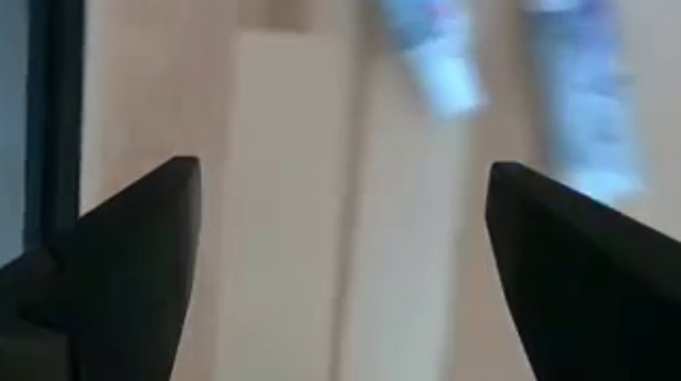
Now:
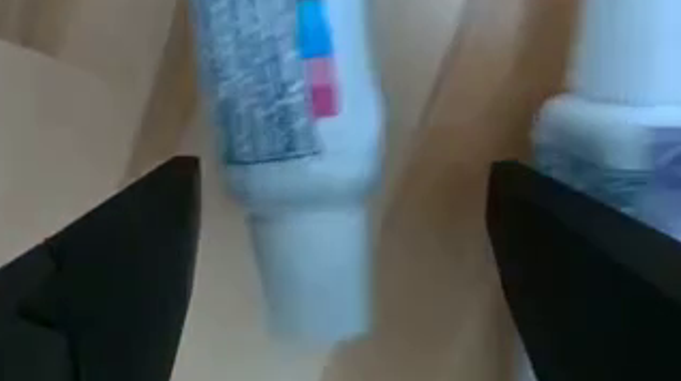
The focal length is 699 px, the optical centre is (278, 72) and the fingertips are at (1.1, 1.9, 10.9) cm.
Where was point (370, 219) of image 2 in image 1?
[472, 57]
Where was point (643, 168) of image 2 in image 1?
[571, 6]
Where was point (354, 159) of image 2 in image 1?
[458, 34]
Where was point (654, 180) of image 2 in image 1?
[575, 10]
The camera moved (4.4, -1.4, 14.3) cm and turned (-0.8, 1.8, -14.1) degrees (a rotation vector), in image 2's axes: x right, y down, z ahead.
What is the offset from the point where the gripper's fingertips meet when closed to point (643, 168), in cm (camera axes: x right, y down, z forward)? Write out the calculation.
In image 1: (571, 6)
Lens distortion: small
With the camera's turn undone = (571, 6) rotated by (0.8, -1.8, 14.1) degrees = (554, 67)
Parallax in y = 67 - 168 = -101 px
Pixels from centre = 67 - 72 = -5 px
Depth = (focal length × move down - pixels from centre × move ahead) / parallax = (699 × (-1.4) - (-5) × 14.3) / (-101) = (-978.6 - (-71.5)) / (-101) = -907.1 / (-101) = 9.0 cm
Right of the camera = (x - centre x) × depth / focal length = (643 - 278) × 9.0 / 699 = 4.7 cm
Down from the camera = (y - centre y) × depth / focal length = (168 - 72) × 9.0 / 699 = 1.2 cm
Offset = (right, down, depth) - fingertips = (4.7, 1.2, 9.0) - (1.1, 1.9, 10.9) = (3.6, -0.7, -1.9) cm
Would the fingertips close on that exact spot? maybe
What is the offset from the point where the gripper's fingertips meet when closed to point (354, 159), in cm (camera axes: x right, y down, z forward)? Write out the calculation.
In image 1: (458, 34)
Lens distortion: small
With the camera's turn undone = (458, 34) rotated by (0.8, -1.8, 14.1) degrees = (440, 67)
Parallax in y = 67 - 159 = -92 px
Pixels from centre = 67 - 72 = -5 px
Depth = (focal length × move down - pixels from centre × move ahead) / parallax = (699 × (-1.4) - (-5) × 14.3) / (-92) = (-978.6 - (-71.5)) / (-92) = -907.1 / (-92) = 9.9 cm
Right of the camera = (x - centre x) × depth / focal length = (354 - 278) × 9.9 / 699 = 1.1 cm
Down from the camera = (y - centre y) × depth / focal length = (159 - 72) × 9.9 / 699 = 1.2 cm
Offset = (right, down, depth) - fingertips = (1.1, 1.2, 9.9) - (1.1, 1.9, 10.9) = (0.0, -0.7, -1.0) cm
Would the fingertips close on that exact spot? yes
